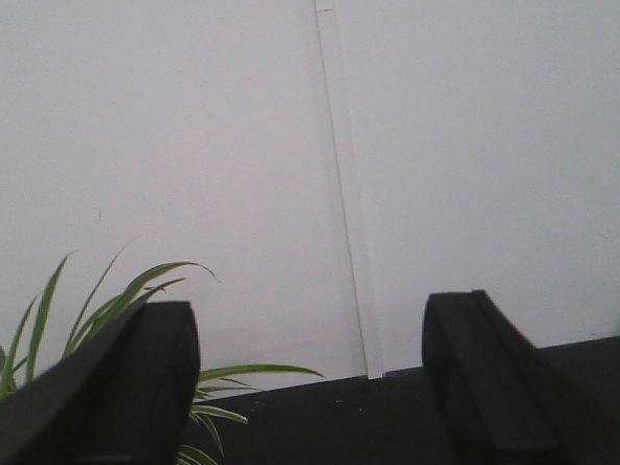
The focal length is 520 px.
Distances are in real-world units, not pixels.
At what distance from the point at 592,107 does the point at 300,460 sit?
2.154 ft

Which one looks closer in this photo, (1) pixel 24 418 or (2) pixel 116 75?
(1) pixel 24 418

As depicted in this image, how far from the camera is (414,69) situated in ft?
2.446

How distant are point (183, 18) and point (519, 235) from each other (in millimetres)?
600

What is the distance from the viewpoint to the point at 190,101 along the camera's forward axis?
2.422 feet

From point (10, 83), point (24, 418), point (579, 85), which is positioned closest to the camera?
point (24, 418)

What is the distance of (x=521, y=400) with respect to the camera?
0.083 m

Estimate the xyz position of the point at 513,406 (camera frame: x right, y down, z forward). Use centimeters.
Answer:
(3.1, 2.7, 8.2)

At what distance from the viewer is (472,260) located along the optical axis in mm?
825

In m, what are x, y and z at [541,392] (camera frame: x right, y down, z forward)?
(0.037, 0.025, 0.084)

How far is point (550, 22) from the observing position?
29.12 inches

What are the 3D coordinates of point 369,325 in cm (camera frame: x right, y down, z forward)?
(9.6, 14.9, 84.2)

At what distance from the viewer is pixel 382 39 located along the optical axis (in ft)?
2.404

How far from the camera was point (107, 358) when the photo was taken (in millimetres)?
94

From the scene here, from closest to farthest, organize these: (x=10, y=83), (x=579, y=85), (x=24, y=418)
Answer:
(x=24, y=418) → (x=10, y=83) → (x=579, y=85)

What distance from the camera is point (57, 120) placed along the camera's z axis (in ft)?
2.410

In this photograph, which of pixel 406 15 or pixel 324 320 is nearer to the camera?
pixel 406 15

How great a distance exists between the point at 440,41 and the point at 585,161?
0.960 ft

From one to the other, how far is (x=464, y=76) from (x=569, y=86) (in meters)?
0.158

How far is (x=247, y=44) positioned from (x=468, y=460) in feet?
2.343

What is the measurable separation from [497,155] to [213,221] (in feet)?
1.458

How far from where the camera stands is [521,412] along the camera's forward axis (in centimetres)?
8.1
